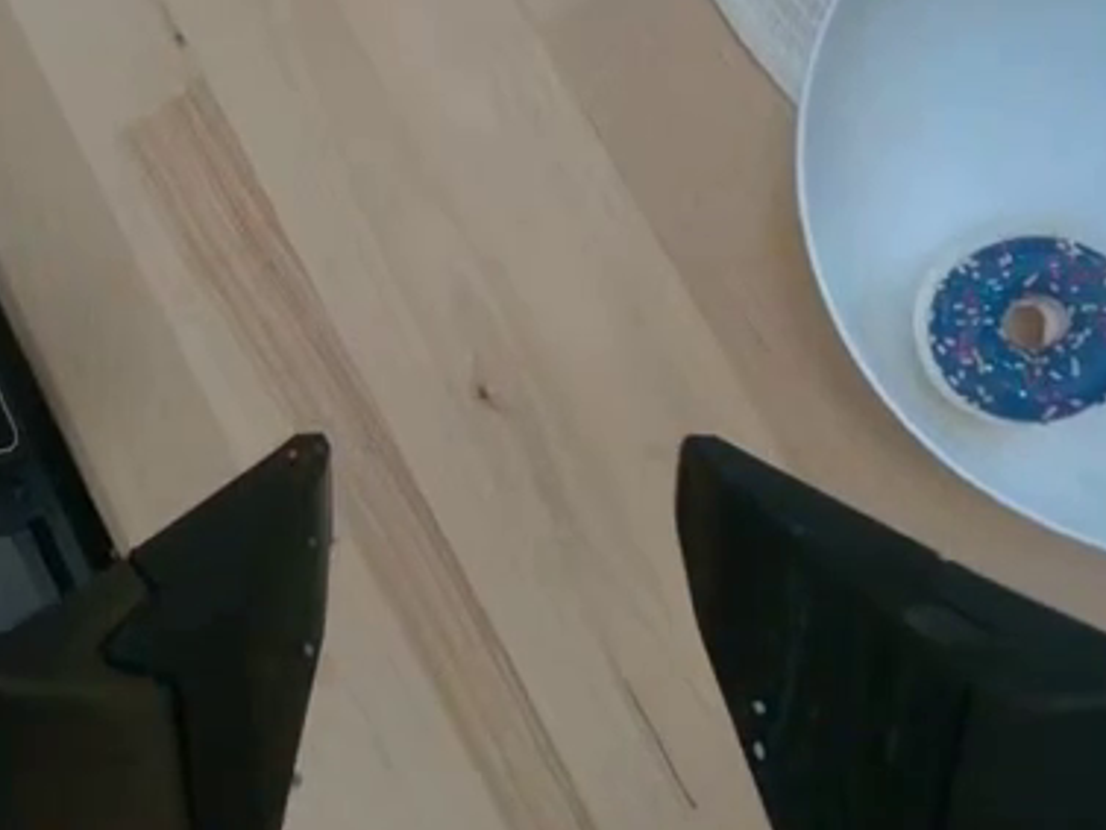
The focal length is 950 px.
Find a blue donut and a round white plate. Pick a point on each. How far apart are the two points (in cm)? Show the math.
Blue donut: at (1025, 385), depth ≈ 22.7 cm
Round white plate: at (1101, 19), depth ≈ 24.3 cm
Offset in the image plane ≈ 9.8 cm
Depth offset = 24.3 - 22.7 = 1.6 cm
Straight-line distance = sqrt(offset in the image plane^2 + depth offset^2) = sqrt(9.8^2 + 1.6^2) = 9.9 cm
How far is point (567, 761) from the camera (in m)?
0.27
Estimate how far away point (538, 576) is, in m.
0.27
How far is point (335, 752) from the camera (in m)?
0.28
